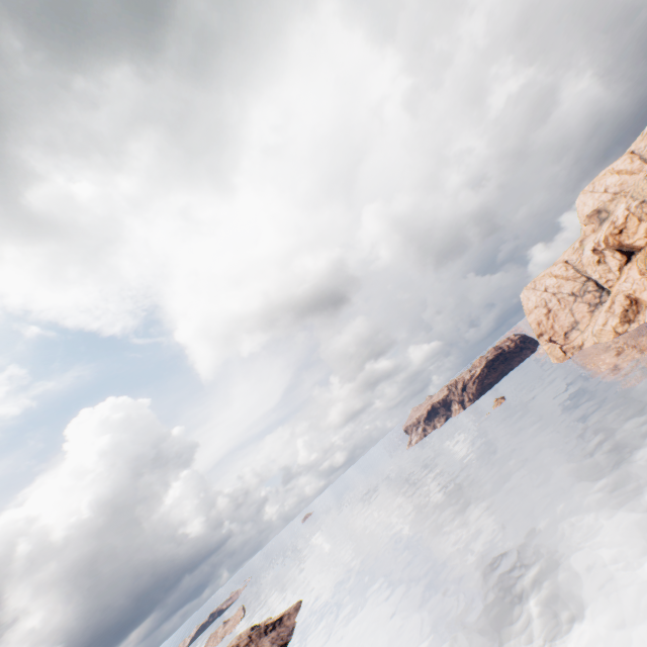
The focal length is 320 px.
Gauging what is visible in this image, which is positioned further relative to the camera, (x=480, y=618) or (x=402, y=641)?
(x=402, y=641)

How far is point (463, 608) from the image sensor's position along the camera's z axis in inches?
1890

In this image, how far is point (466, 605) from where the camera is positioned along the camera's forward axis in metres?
48.0

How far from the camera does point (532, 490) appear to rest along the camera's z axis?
199 ft

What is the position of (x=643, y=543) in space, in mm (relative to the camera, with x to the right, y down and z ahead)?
(35081, 24108, 35469)

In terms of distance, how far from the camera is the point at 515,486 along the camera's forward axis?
219 feet

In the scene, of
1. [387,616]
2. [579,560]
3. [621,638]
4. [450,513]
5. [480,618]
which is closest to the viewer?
[621,638]

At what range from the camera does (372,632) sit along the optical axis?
6069cm

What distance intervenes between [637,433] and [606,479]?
10683mm

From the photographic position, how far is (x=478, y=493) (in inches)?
3017

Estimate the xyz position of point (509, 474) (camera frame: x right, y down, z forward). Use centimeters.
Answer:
(4200, 3422, 7325)

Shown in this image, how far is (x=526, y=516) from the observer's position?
182 feet

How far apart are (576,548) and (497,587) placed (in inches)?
493

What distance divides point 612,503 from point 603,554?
8.52 metres

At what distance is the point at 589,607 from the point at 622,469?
22.6 m

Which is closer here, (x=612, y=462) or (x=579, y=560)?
(x=579, y=560)

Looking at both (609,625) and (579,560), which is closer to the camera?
(609,625)

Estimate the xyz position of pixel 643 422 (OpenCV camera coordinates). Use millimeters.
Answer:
(52637, 16215, 53219)

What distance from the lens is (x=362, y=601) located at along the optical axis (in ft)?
245

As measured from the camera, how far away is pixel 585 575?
37.4 m

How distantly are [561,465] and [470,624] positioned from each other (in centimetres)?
3265

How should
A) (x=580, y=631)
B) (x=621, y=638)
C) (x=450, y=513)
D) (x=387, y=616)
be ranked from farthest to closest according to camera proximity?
(x=450, y=513)
(x=387, y=616)
(x=580, y=631)
(x=621, y=638)

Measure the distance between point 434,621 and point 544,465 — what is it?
117ft
